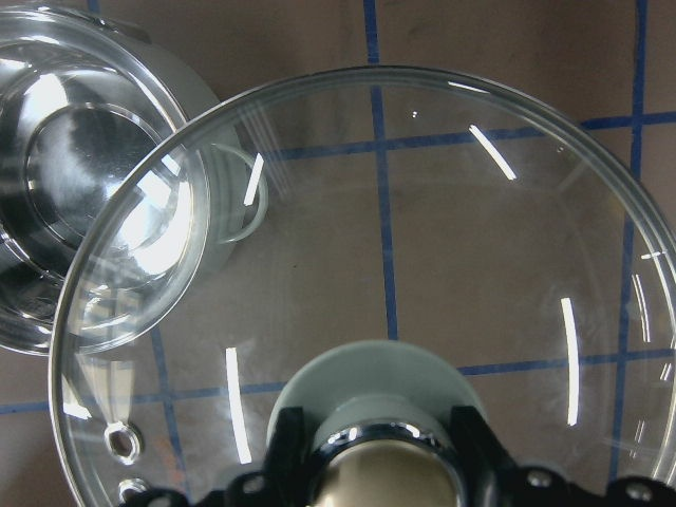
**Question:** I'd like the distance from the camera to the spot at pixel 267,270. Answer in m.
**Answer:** Roughly 0.399 m

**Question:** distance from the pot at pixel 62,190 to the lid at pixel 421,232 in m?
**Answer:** Roughly 0.321 m

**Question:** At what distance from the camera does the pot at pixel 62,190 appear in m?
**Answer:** Roughly 0.431 m

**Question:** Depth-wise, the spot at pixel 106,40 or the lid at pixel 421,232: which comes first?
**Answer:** The spot at pixel 106,40

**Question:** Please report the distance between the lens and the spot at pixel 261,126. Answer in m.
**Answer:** Roughly 0.187 m

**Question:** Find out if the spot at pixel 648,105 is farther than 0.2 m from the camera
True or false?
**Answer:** True

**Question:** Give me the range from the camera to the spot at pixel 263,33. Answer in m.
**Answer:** Roughly 0.431 m

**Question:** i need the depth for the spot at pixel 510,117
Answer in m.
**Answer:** Roughly 0.181 m

